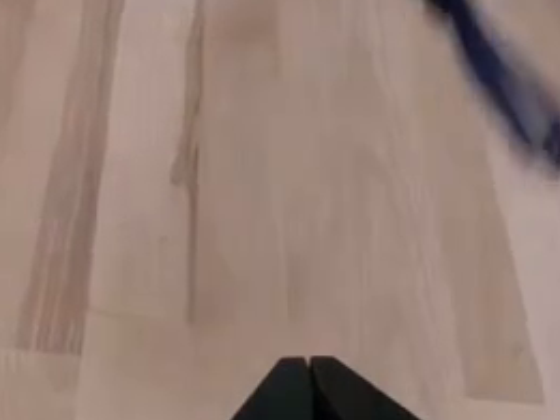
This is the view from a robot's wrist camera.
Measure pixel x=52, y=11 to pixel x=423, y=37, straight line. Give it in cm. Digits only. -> 24.1
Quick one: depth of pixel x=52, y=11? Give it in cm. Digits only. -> 36.6
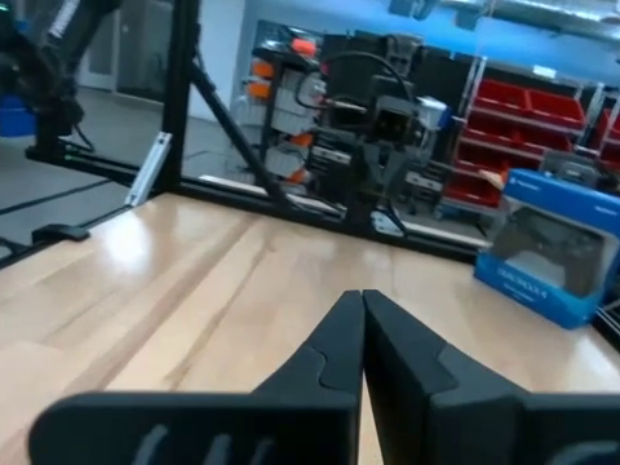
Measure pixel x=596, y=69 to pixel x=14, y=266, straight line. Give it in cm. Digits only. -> 512.9
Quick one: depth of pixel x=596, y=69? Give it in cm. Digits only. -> 410.3
